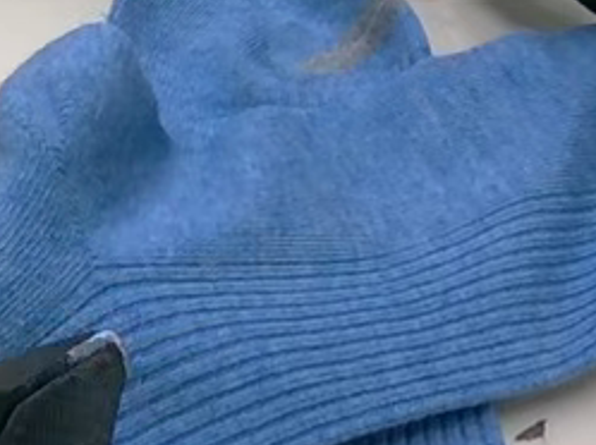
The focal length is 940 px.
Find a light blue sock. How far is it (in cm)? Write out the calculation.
Location: (336, 233)
Edge pixels: (30, 61), (580, 372)
Apparent size = sqrt((580 - 30)^2 + (372 - 61)^2) = 632 px
Real size ≈ 11.6 cm
Depth = focal length * real size / apparent size = 940 * 11.6 / 632 = 17.3 cm
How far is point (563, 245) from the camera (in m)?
0.186
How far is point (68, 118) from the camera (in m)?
0.166
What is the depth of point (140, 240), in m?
0.173
